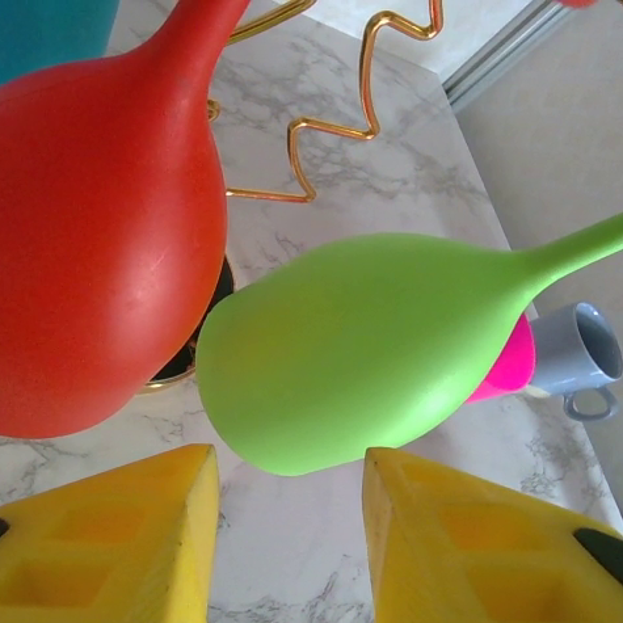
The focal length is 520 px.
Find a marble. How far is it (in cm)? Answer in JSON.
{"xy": [291, 569], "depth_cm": 34.2}
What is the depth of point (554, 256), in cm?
13.0
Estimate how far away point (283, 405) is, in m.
0.159
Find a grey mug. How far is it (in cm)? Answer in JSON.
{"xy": [576, 346], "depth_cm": 51.5}
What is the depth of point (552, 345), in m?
0.536
